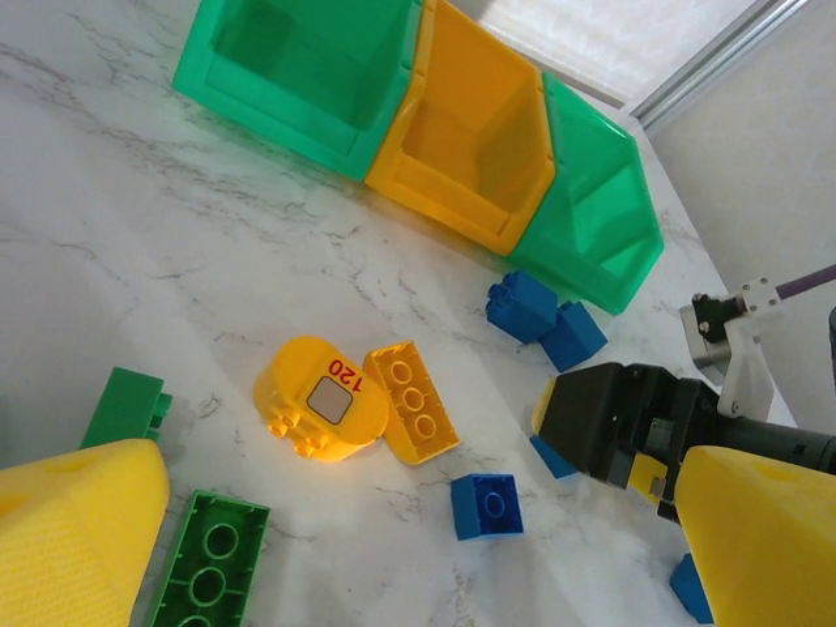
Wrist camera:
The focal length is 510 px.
Does the small grey square @ 329,399 measure less than 2 inches from side to side? Return a boolean. Answer: True
please estimate depth for the small grey square @ 329,399 Answer: The depth of the small grey square @ 329,399 is 9.4 inches.
